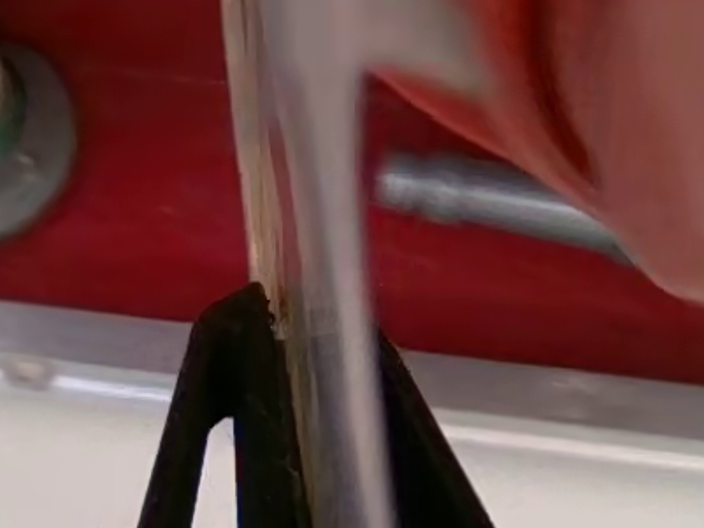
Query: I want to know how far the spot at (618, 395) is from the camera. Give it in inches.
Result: 19.4 in
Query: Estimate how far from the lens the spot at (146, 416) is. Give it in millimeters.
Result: 492 mm
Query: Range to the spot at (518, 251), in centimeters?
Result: 57.1 cm
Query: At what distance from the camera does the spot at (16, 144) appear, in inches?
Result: 21.3 in
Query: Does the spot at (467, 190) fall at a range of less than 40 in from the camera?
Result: Yes
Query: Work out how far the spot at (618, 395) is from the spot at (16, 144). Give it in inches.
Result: 11.8 in
